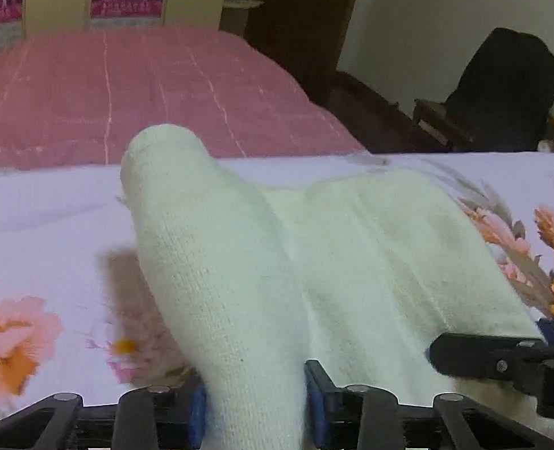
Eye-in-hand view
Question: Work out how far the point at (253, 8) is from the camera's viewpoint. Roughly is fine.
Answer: I'd estimate 2.7 m.

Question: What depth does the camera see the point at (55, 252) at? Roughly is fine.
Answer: Its depth is about 0.3 m.

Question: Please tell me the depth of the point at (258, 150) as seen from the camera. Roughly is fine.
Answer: Its depth is about 1.0 m.

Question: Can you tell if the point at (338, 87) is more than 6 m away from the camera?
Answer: No

